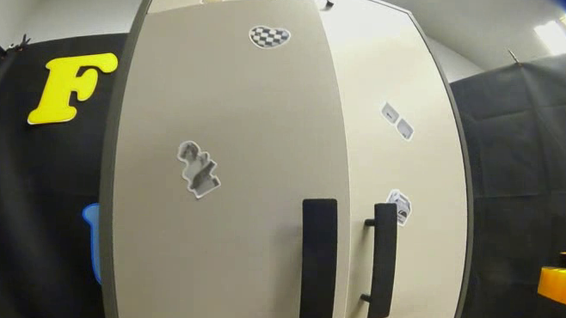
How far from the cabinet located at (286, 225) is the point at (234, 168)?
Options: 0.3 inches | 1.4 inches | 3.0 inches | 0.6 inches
3.0 inches
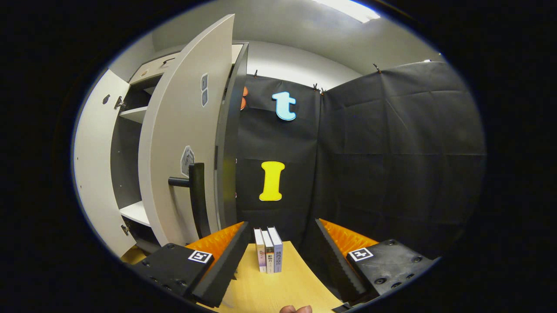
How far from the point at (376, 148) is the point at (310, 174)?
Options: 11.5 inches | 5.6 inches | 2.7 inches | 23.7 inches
23.7 inches
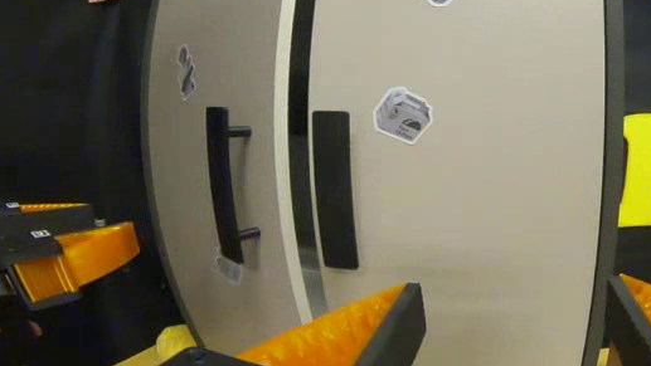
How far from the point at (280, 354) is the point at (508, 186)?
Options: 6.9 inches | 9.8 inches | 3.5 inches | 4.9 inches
9.8 inches
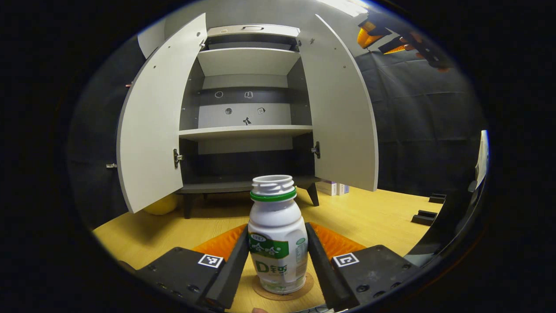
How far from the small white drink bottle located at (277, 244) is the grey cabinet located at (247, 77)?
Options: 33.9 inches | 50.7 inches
33.9 inches
